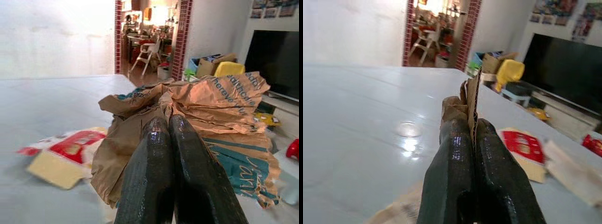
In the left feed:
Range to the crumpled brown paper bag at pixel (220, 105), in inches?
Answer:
5.2
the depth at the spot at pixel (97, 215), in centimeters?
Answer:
20.6
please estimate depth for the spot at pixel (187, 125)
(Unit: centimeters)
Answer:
8.1
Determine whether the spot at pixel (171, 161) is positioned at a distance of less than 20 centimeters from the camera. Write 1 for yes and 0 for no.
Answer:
1
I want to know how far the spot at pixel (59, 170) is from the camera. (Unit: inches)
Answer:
9.7
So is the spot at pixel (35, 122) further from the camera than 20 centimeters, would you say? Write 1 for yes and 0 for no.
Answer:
1
